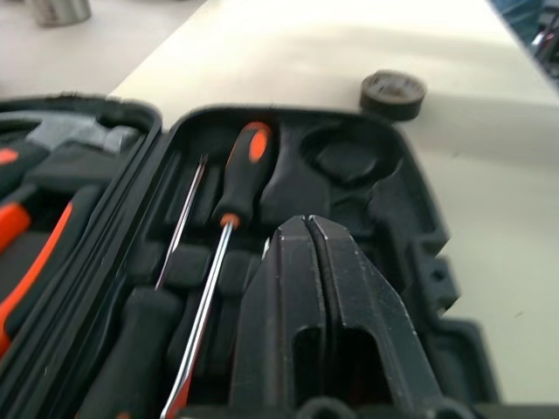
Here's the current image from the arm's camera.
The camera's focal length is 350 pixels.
Operator: Depth reading at the spot at pixel x=156, y=267? Answer in a sentence.
Robot: From where the picture was taken, the spot at pixel x=156, y=267 is about 14.6 cm away.
Operator: The spot at pixel x=140, y=343 from the spot at pixel x=79, y=344, distance? Answer in a sentence.
Robot: The distance from the spot at pixel x=140, y=343 to the spot at pixel x=79, y=344 is 2.1 cm.
Operator: I'd like the distance from the camera to the spot at pixel x=240, y=148. Tell me briefly.
Robot: The spot at pixel x=240, y=148 sits 20.1 cm from the camera.
Operator: Which of these two is further from the camera: the spot at pixel x=79, y=344, the spot at pixel x=32, y=225? Answer in a sentence.
Robot: From the camera's viewpoint, the farther of the spot at pixel x=79, y=344 and the spot at pixel x=32, y=225 is the spot at pixel x=32, y=225.
Operator: Estimate the distance between the camera and the spot at pixel x=140, y=343. Tell me briefly.
Robot: The depth of the spot at pixel x=140, y=343 is 11.9 cm.
